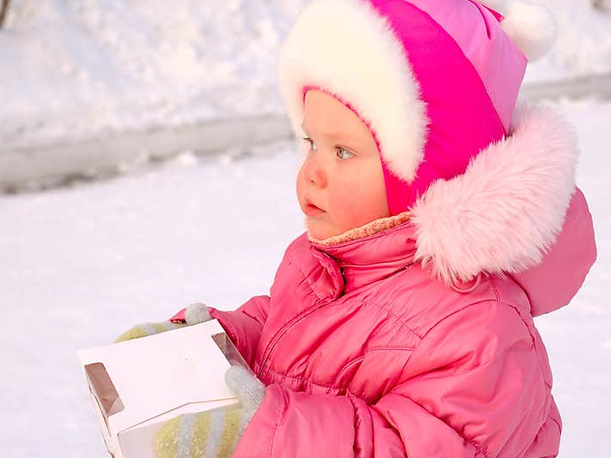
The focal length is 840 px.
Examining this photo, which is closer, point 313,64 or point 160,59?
point 313,64

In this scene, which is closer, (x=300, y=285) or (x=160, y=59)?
(x=300, y=285)

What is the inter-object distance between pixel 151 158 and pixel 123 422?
11.6 ft

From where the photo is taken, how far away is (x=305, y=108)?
3.89ft

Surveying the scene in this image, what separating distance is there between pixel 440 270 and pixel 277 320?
30cm

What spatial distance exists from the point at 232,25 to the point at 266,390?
174 inches

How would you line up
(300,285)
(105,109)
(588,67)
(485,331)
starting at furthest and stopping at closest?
1. (588,67)
2. (105,109)
3. (300,285)
4. (485,331)

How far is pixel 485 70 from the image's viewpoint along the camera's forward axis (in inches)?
42.3

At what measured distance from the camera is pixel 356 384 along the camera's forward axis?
1.09 meters

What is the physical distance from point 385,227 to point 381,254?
0.12 feet

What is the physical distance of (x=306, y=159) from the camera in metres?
1.18

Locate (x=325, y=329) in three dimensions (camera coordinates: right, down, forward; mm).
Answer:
(27, 137, 1140)

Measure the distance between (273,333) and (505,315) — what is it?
1.18 ft

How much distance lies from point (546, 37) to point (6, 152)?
3322 millimetres

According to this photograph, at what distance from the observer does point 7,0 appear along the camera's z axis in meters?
4.53

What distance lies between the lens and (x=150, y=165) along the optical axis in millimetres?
4344

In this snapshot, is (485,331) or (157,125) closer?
(485,331)

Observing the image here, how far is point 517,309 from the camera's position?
1.08 meters

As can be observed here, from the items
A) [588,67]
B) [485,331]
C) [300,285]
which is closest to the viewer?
[485,331]

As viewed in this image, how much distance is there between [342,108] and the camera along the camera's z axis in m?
1.11

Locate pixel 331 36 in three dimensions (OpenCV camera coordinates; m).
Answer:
(0.04, -0.26, 1.15)

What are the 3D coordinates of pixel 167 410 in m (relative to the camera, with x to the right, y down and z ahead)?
(-0.17, 0.22, 1.01)

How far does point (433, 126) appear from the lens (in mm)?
1081
